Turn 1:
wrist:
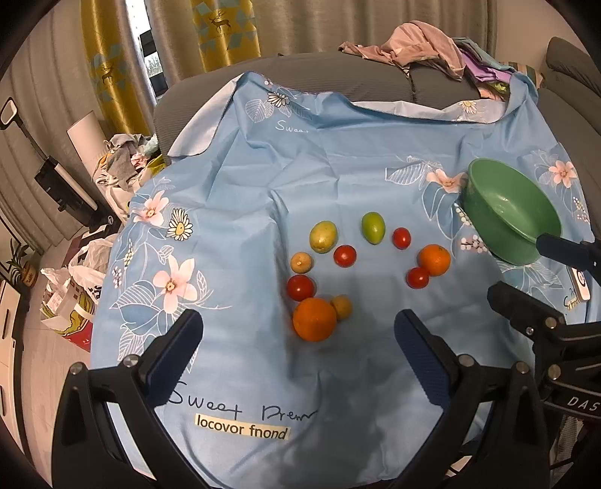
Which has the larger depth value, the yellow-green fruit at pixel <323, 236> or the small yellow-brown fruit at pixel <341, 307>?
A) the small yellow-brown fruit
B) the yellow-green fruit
B
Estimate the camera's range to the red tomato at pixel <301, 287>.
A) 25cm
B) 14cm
A
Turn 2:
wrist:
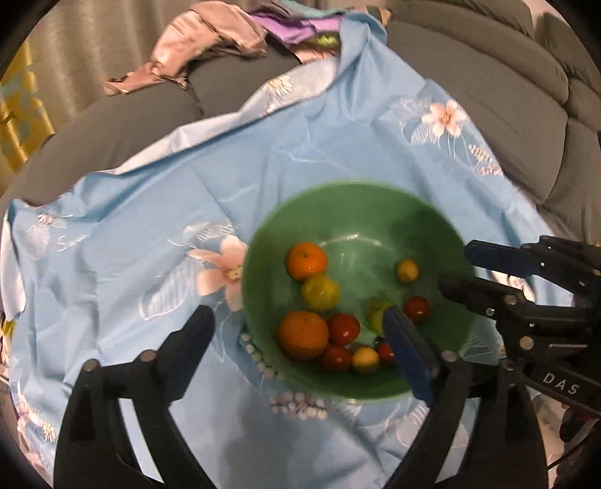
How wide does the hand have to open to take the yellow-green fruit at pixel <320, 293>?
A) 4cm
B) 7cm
A
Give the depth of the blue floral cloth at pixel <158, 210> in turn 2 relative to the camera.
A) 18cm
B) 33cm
B
